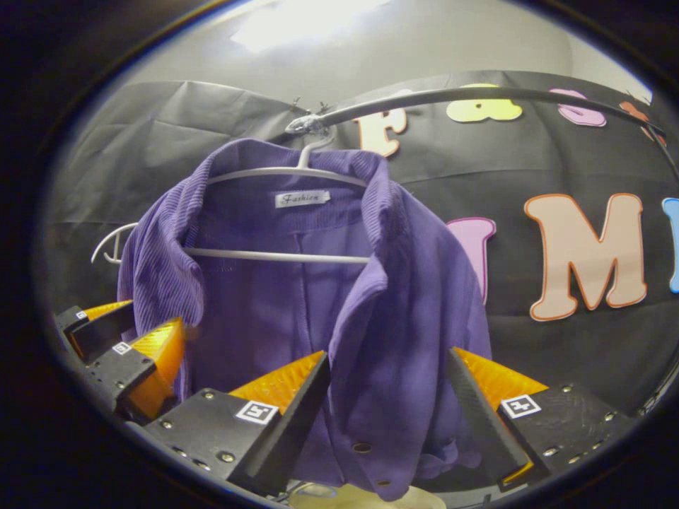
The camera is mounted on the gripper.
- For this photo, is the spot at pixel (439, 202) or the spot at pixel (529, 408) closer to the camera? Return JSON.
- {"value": "spot at pixel (529, 408)"}
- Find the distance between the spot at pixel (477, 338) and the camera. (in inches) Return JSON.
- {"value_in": 7.6}
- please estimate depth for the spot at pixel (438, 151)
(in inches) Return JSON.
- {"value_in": 20.2}
